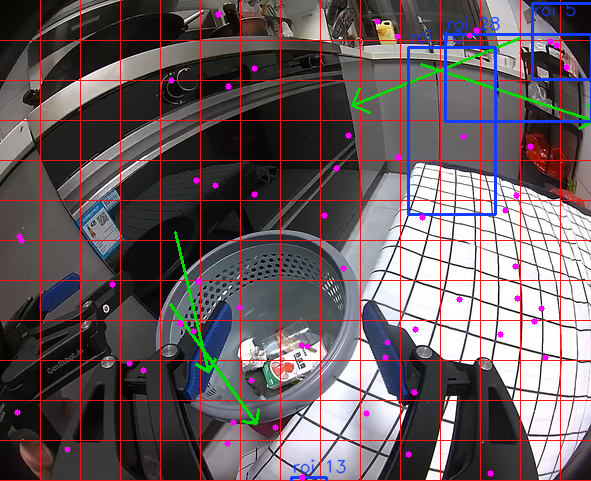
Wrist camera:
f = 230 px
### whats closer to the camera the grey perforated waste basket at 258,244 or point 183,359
point 183,359

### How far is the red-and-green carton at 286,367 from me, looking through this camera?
roughly 374 mm

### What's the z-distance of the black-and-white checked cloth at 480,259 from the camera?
roughly 233 mm

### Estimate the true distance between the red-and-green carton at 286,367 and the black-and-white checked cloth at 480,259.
roughly 362 mm

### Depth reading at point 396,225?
roughly 322 mm

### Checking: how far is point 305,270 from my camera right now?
roughly 354 mm

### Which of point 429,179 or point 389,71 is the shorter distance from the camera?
point 429,179

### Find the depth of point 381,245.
roughly 906 mm

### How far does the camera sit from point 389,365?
roughly 75 mm

